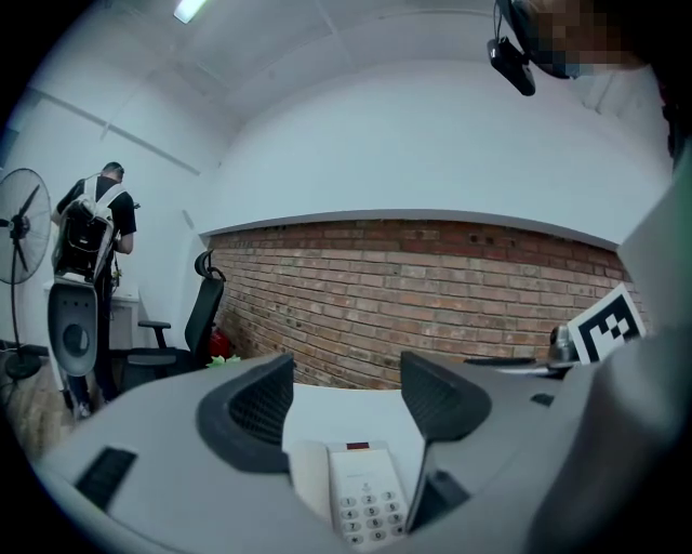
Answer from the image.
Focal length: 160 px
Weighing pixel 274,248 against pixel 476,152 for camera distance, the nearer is pixel 476,152.
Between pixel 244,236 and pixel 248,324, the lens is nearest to pixel 248,324.
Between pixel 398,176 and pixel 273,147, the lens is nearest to pixel 398,176.
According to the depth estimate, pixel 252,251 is 111.0 cm from the camera.
